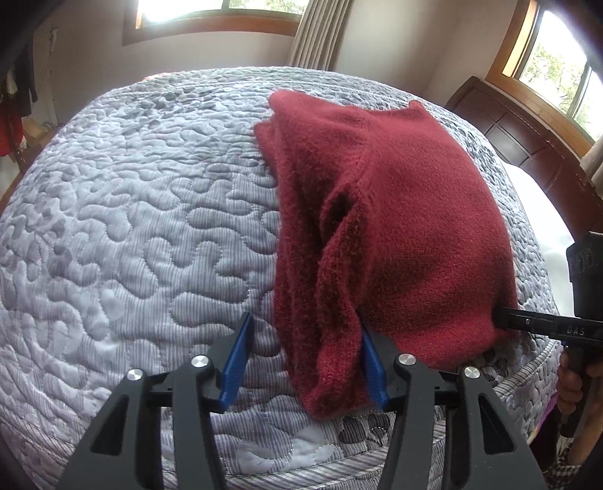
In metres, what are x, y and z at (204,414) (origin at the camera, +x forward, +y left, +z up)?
(0.053, 0.028, -0.047)

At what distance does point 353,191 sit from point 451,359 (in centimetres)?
11.3

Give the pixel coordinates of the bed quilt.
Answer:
(131,225)

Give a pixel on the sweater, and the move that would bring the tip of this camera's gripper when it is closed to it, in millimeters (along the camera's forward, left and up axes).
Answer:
(395, 225), offset (-13, -51, 52)

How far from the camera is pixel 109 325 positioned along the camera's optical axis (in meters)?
0.094

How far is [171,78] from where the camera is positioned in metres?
0.302

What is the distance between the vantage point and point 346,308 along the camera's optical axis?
0.098m

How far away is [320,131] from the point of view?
13.4 cm

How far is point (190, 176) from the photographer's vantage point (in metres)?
0.170

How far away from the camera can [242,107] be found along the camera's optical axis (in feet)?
0.850

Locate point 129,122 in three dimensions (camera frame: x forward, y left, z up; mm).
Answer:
(209, 232, 182)

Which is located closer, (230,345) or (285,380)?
(230,345)

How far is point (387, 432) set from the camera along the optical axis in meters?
0.110

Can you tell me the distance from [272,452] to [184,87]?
1.573 feet

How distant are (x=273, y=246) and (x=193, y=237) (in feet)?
0.174

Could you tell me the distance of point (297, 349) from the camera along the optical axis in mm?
106

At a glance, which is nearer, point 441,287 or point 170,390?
point 170,390

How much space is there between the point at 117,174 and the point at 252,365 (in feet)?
0.646

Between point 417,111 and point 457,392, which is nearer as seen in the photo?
point 457,392
